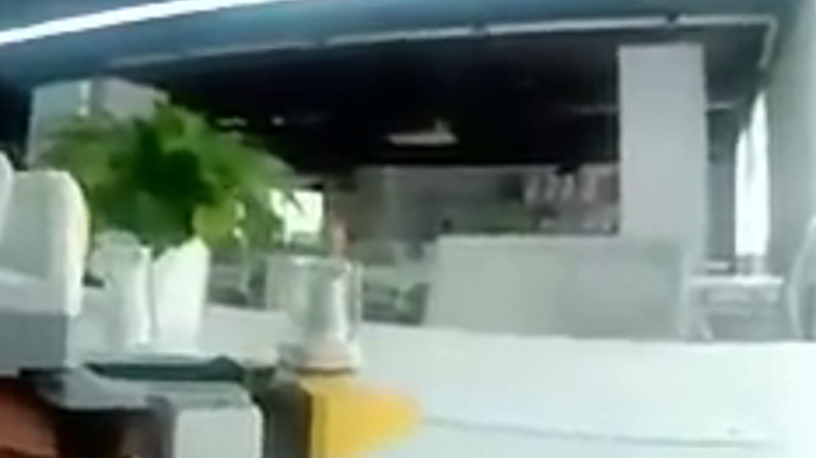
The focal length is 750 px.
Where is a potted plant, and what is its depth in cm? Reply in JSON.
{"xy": [173, 183], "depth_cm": 96.2}
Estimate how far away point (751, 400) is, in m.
0.568
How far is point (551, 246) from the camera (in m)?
1.250
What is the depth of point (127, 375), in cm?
24.4
